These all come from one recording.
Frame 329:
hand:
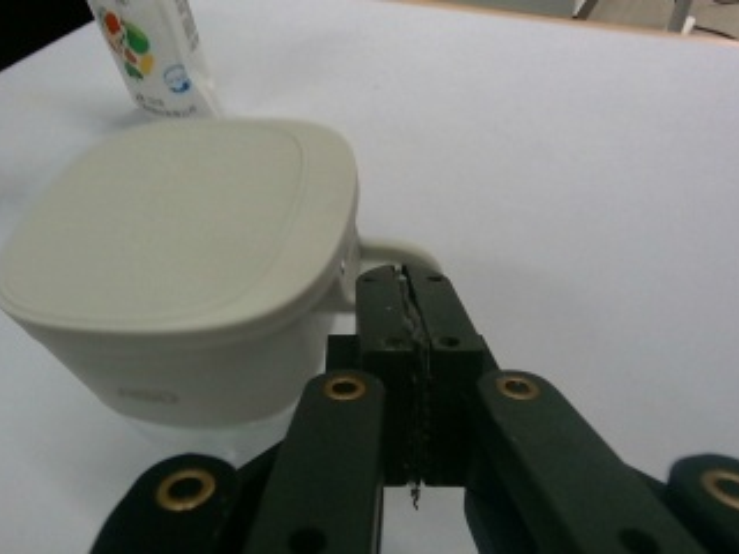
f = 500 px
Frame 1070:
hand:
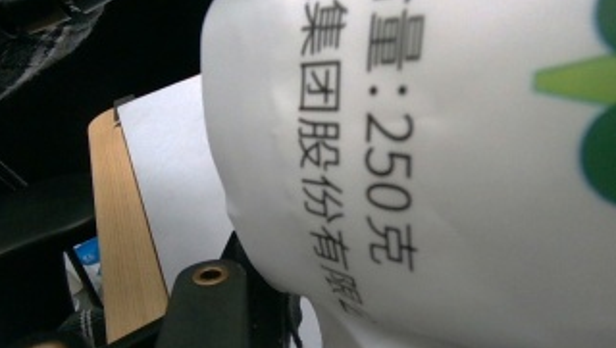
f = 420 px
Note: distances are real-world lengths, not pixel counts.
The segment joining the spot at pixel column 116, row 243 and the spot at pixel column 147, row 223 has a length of 0.023m.
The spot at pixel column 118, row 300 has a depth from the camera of 0.242m.
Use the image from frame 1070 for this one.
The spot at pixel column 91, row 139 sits 0.398m from the camera.
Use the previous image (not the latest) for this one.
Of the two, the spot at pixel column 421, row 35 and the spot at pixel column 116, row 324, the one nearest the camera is the spot at pixel column 116, row 324.
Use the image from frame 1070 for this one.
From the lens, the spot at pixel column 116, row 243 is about 0.278m away.
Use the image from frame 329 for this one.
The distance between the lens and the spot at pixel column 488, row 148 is 0.305m.
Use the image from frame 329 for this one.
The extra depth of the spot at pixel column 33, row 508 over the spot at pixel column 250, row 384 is 0.073m.
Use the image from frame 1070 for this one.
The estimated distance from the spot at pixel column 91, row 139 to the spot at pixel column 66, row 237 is 0.099m.
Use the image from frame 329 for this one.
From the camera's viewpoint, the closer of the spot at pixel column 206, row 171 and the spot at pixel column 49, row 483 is the spot at pixel column 206, row 171.
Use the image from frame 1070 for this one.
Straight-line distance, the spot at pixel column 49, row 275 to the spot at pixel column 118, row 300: 0.167m.
